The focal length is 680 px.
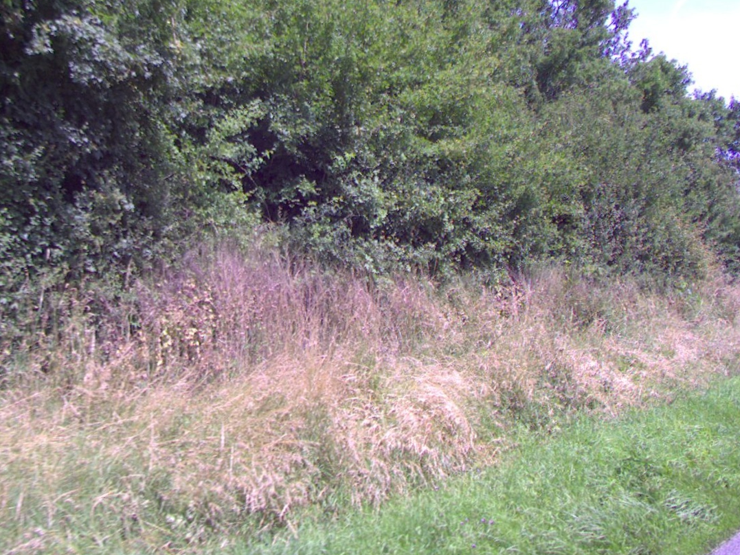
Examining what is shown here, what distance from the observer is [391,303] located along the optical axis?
9839 mm

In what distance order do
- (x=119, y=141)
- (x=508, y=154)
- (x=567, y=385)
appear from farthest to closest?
(x=508, y=154) → (x=567, y=385) → (x=119, y=141)

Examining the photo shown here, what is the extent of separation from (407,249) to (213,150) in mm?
3599

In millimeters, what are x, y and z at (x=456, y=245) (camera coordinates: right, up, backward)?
(1367, 506, -11586)

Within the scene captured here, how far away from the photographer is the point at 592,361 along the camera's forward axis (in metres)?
10.4

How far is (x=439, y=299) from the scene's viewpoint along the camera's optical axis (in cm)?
1144

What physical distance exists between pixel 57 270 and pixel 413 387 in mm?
3905

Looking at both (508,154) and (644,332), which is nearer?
(508,154)

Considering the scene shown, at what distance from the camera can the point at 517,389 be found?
7598 millimetres

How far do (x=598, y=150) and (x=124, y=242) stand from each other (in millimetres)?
12955

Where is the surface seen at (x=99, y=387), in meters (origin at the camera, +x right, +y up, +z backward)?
(-2.65, -1.04, -6.36)

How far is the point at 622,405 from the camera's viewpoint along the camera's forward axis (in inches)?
352

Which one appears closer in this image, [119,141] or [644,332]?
[119,141]

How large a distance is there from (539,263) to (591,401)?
5.50m

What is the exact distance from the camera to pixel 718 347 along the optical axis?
14.0 metres

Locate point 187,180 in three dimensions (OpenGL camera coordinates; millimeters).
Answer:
(-2230, 1144, -8141)

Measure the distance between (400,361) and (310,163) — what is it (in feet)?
12.6

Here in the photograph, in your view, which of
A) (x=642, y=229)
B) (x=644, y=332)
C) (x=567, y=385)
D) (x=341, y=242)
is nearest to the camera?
(x=567, y=385)

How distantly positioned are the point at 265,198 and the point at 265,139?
2.83 ft

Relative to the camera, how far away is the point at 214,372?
21.9ft

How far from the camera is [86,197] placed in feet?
22.0

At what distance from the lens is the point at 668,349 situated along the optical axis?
41.9ft

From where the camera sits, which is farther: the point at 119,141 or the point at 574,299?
the point at 574,299
